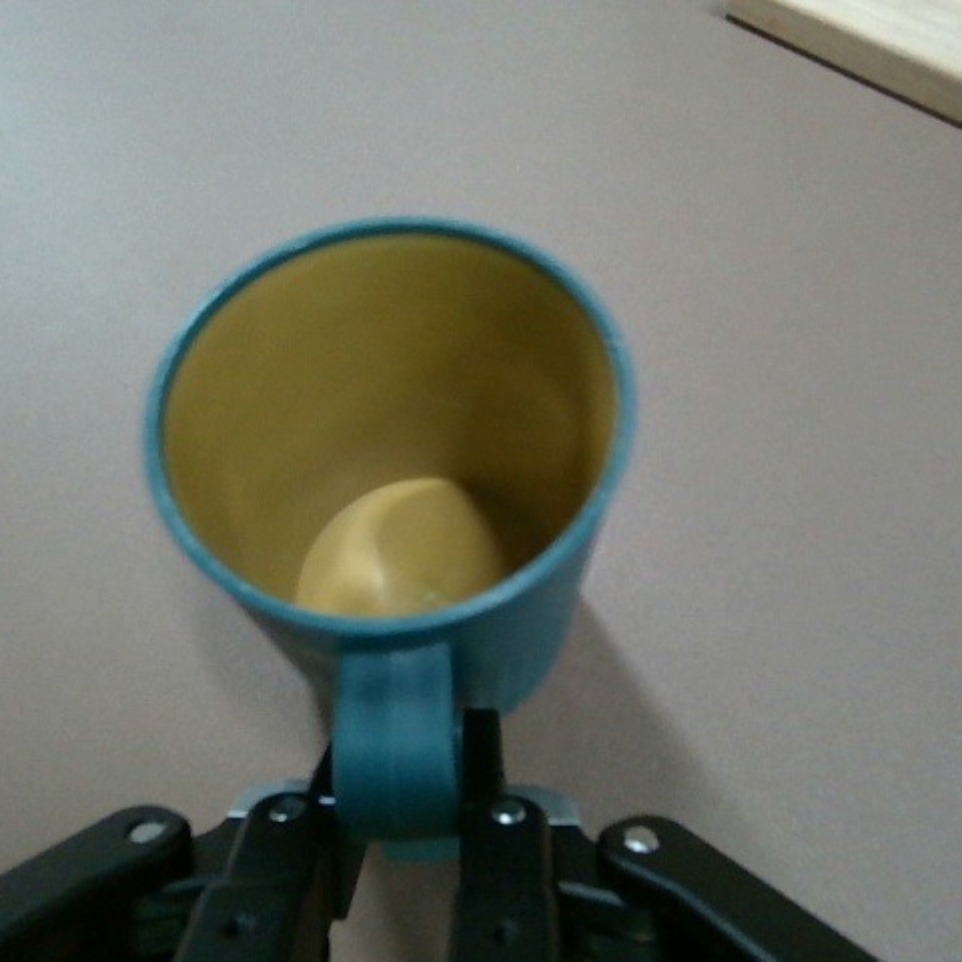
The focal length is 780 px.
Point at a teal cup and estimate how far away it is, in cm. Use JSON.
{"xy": [391, 411], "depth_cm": 18.8}
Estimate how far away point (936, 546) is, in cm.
20.0
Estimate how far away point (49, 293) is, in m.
0.32
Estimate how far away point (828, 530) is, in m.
0.21
